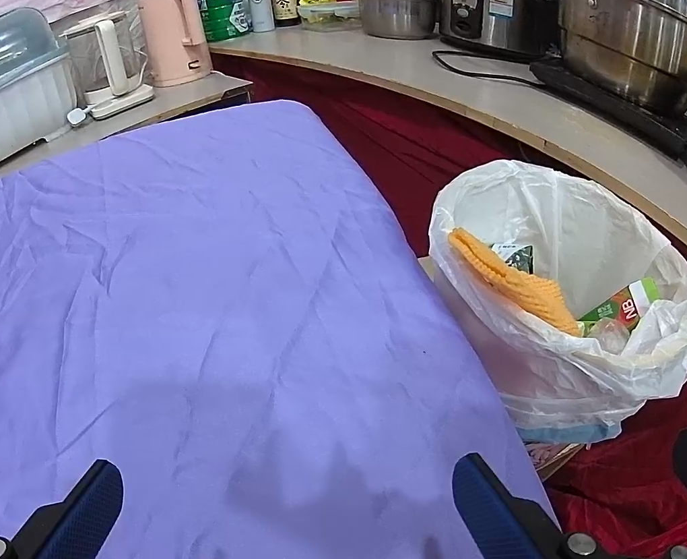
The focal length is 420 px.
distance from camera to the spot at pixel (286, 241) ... 33.7 centimetres.
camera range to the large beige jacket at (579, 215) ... Not visible.
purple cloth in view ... Yes.
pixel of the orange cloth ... (506, 279)
